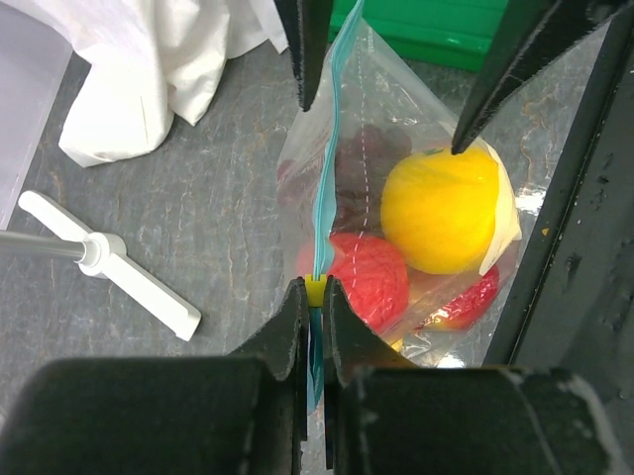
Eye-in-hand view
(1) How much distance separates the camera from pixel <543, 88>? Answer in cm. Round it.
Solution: 34 cm
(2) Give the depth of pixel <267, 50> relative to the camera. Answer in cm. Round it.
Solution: 46 cm
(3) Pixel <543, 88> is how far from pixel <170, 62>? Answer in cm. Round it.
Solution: 37 cm
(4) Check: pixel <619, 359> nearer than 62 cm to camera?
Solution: yes
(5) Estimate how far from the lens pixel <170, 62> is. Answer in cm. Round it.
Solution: 42 cm
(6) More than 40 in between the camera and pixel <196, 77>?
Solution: no
